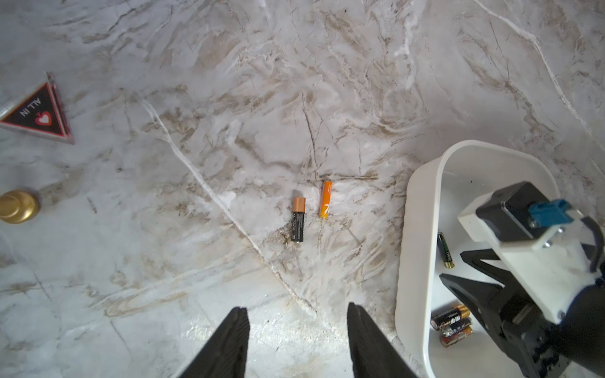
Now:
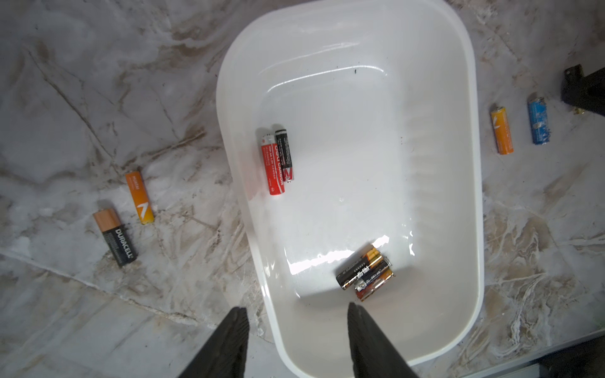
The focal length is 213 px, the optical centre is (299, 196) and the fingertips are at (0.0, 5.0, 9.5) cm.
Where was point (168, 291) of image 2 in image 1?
[307, 277]
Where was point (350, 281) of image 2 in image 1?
[444, 325]
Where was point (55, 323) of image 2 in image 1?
[212, 268]
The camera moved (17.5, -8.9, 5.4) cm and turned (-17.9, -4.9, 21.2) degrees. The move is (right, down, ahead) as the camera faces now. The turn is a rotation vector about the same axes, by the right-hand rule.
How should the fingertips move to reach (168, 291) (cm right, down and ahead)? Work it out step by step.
Match in image 1: (307, 277)
Lens distortion: small
With the camera's turn undone = (307, 277) rotated by (17.9, 4.9, -21.2) degrees = (340, 198)
Disparity in x = 340 − 168 = 172 px
Pixels from centre = 340 − 299 = 41 px
Depth = (focal length × move right − pixels from centre × move ahead) ÷ disparity = (213 × 17.5 − 41 × 5.4) ÷ 172 = (3727.5 − 221.4) ÷ 172 = 3506.1 ÷ 172 = 20.4 cm
Right of the camera ≈ -12.5 cm
Down from the camera ≈ 8.4 cm
Offset = (right, down, depth) − fingertips = (-12.5, 8.4, 20.4) − (0.0, 5.0, 9.5) = (-12.5, 3.4, 10.9) cm
Is that point where the fingertips would close? no
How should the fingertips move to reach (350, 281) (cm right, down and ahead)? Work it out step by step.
Match in image 1: (444, 325)
Lens distortion: small
With the camera's turn undone = (444, 325) rotated by (17.9, 4.9, -21.2) degrees = (482, 193)
Disparity in x = 482 − 350 = 132 px
Pixels from centre = 482 − 299 = 183 px
Depth = (focal length × move right − pixels from centre × move ahead) ÷ disparity = (213 × 17.5 − 183 × 5.4) ÷ 132 = (3727.5 − 988.2) ÷ 132 = 2739.3 ÷ 132 = 20.8 cm
Right of the camera ≈ 5.1 cm
Down from the camera ≈ 7.8 cm
Offset = (right, down, depth) − fingertips = (5.1, 7.8, 20.8) − (0.0, 5.0, 9.5) = (5.1, 2.8, 11.3) cm
Is that point where the fingertips would close? no
